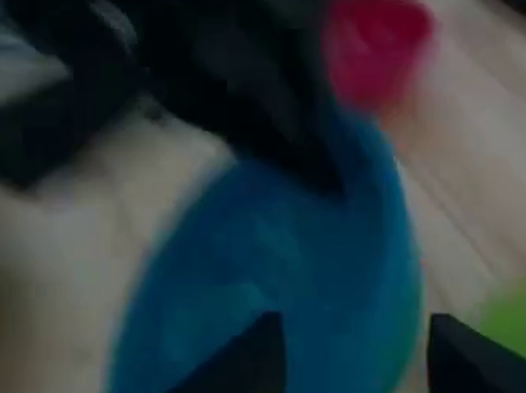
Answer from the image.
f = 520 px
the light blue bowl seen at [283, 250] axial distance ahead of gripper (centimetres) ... 11.0
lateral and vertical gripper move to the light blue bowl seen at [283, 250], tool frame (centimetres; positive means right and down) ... -2.1, 2.5
